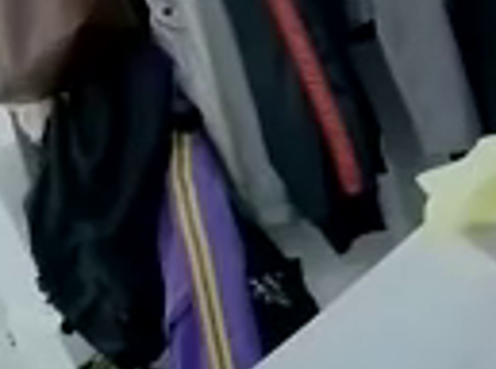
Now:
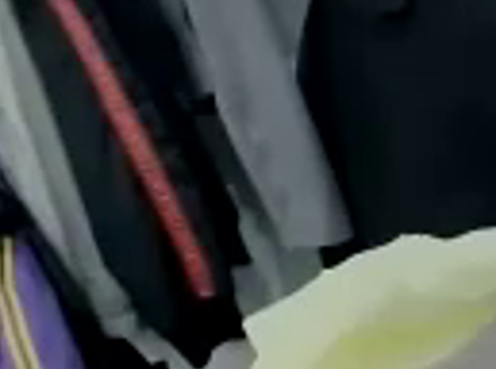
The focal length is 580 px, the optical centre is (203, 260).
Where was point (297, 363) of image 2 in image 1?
[458, 197]
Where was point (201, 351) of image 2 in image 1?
[344, 240]
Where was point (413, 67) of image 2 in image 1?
out of view
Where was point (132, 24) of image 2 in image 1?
out of view
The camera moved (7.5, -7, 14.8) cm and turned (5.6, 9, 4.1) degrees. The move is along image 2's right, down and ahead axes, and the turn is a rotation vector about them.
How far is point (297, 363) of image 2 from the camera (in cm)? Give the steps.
Same point in image 1: (458, 197)
Lens distortion: too large to triangulate
Estimated depth ≈ 29.0 cm
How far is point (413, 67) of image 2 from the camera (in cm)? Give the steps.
Same point in image 1: out of view, so can't triangulate
Estimated depth ≈ 41.5 cm
